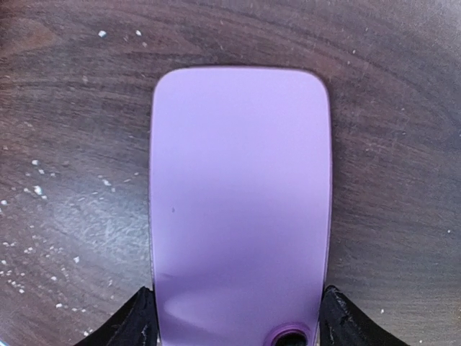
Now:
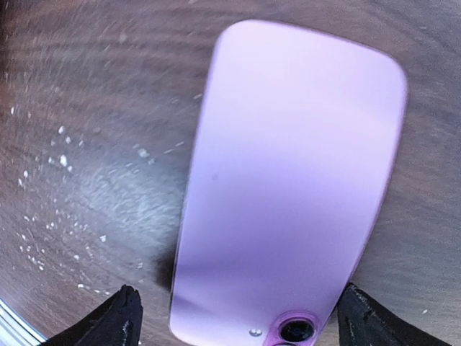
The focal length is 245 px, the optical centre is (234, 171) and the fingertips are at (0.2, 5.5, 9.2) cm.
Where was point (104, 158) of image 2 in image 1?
[74, 187]
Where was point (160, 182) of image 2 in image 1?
[122, 207]
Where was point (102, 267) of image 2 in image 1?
[77, 286]
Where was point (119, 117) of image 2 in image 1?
[85, 151]
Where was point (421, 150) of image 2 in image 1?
[355, 164]
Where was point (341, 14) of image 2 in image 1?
[275, 47]
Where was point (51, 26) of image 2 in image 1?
[23, 65]
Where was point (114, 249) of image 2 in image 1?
[86, 269]
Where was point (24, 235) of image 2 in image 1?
[5, 260]
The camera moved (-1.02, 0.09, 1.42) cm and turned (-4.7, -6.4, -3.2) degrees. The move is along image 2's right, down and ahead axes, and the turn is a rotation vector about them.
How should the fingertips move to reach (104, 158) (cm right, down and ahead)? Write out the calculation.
In image 1: (74, 187)
Lens distortion: too large to triangulate
Estimated depth ≈ 9.8 cm
Right of the camera ≈ -5.7 cm
Down from the camera ≈ -0.6 cm
From the fingertips = (right, down, depth) - fingertips = (-5.7, -0.6, 9.8) - (0.2, 5.5, 9.2) = (-5.9, -6.1, 0.6) cm
Between the fingers? no
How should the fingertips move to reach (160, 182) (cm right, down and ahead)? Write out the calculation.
In image 1: (122, 207)
Lens distortion: too large to triangulate
Estimated depth ≈ 9.5 cm
Right of the camera = (x - centre x) * depth / focal length = (160 - 234) * 9.5 / 245 = -2.9 cm
Down from the camera = (y - centre y) * depth / focal length = (182 - 171) * 9.5 / 245 = 0.4 cm
From the fingertips = (right, down, depth) - fingertips = (-2.9, 0.4, 9.5) - (0.2, 5.5, 9.2) = (-3.1, -5.1, 0.3) cm
Between the fingers? no
